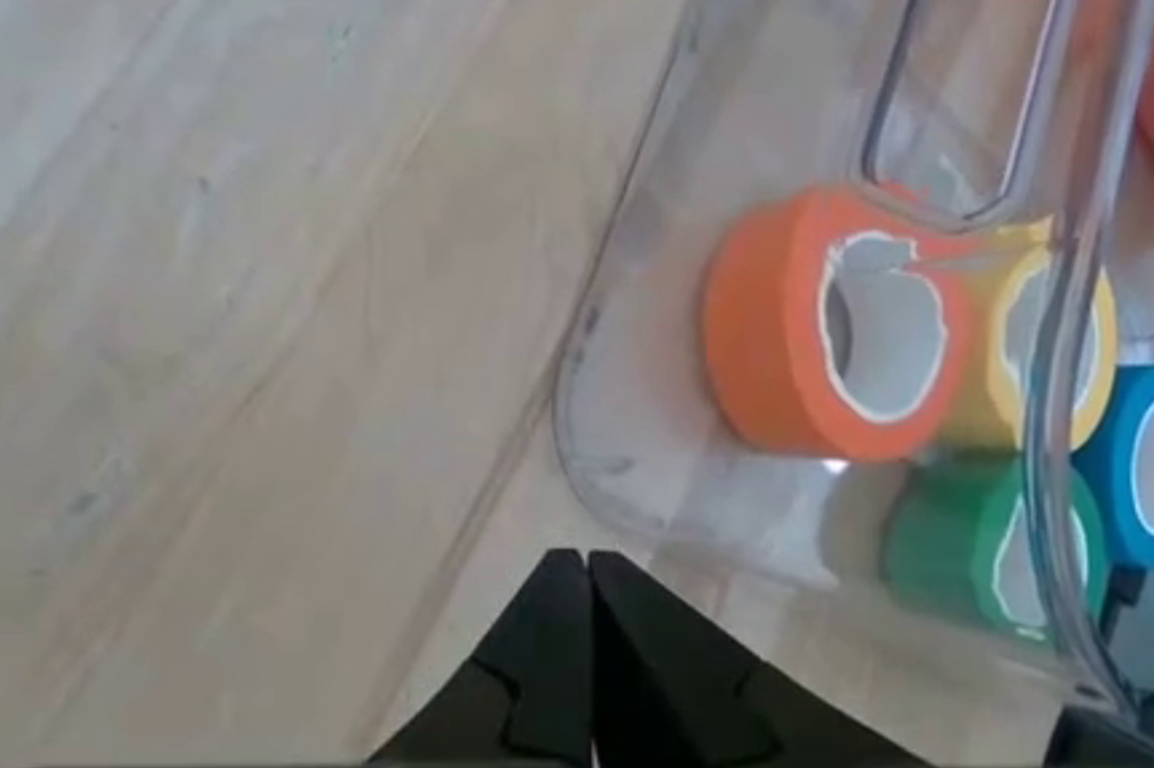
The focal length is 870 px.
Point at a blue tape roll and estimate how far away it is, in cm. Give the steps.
Position in the image: (1144, 458)
Opposite edges: (1141, 367), (1141, 565)
Size in pixels = 565 - 367 = 198 px
Real size: about 5.6 cm
Depth = focal length * real size / size in pixels = 870 * 5.6 / 198 = 24.6 cm
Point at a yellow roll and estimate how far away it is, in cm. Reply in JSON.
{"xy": [1008, 284], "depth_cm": 20.8}
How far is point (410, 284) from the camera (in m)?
0.165
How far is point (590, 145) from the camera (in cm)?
18.5
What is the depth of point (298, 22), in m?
0.152
